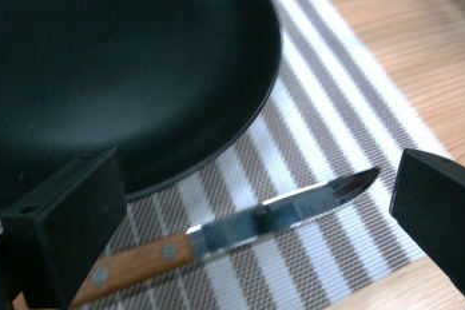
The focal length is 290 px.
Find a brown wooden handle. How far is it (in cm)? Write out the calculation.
Location: (122, 270)
Opposite edges: (122, 252), (135, 284)
Span in the image = √((135 − 122)² + (284 − 252)²) = 35 px
Actual span ≈ 1.4 cm
Distance from the camera = focal length × actual span ÷ span in the image = 290 × 1.4 ÷ 35 = 11.6 cm
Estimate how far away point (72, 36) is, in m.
0.172
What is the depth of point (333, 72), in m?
0.188
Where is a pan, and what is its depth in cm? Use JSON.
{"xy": [92, 70], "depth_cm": 16.2}
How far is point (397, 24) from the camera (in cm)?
21.7
